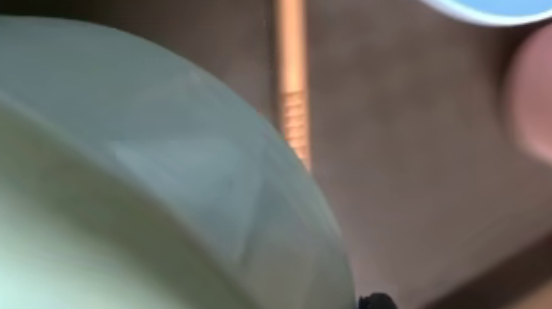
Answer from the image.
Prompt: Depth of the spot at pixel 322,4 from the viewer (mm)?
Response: 186 millimetres

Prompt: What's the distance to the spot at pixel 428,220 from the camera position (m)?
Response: 0.221 metres

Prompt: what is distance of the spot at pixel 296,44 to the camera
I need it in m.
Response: 0.183 metres

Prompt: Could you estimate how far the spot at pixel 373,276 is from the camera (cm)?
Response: 21.6 centimetres

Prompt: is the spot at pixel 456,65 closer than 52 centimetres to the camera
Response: yep

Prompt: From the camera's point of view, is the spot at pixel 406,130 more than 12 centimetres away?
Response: yep

